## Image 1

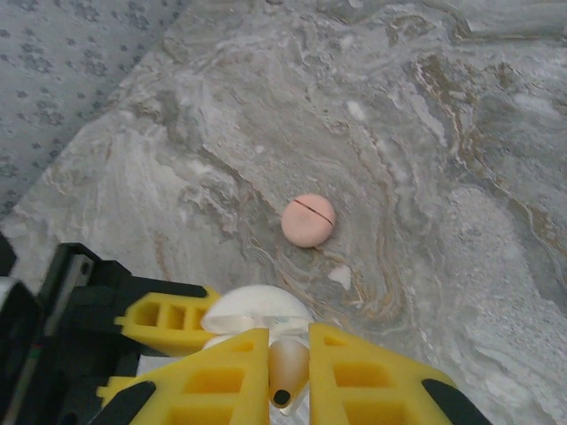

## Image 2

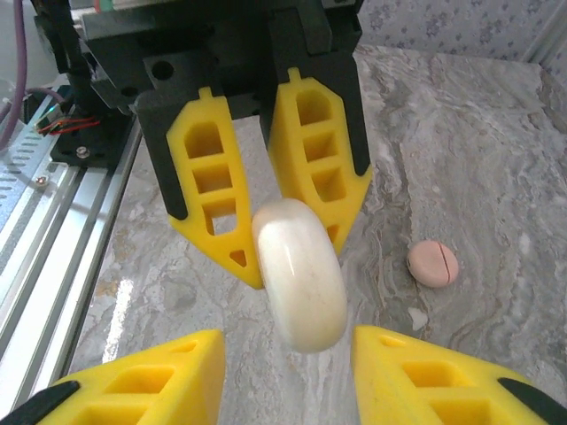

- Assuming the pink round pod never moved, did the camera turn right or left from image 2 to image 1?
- Right.
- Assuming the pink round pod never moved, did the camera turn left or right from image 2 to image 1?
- Right.
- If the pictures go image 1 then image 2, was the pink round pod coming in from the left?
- Yes.
